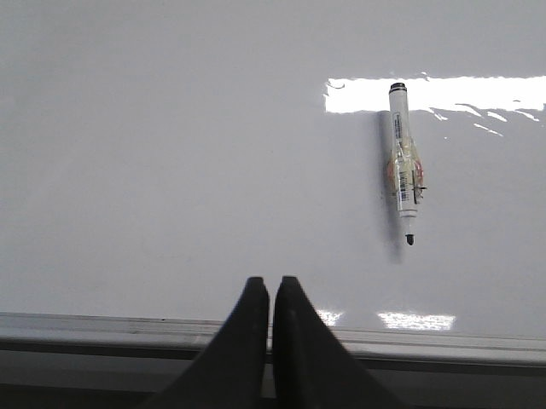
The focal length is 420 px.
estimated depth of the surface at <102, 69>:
38.8 cm
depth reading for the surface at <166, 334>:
30.9 cm
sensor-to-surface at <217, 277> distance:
32.5 cm
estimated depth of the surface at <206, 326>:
31.3 cm
